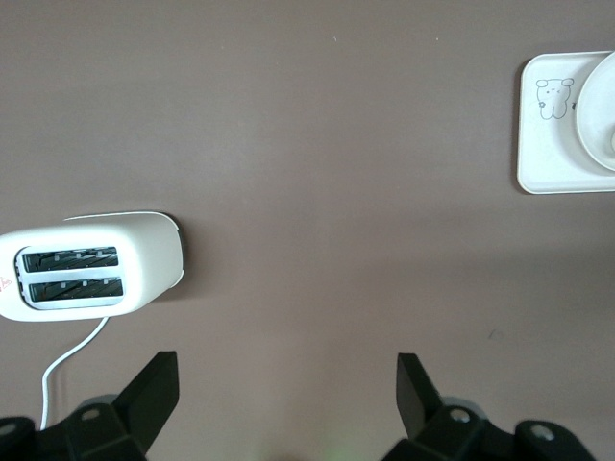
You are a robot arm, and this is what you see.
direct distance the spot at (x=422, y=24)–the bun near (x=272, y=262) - not in view
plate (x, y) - (x=598, y=110)
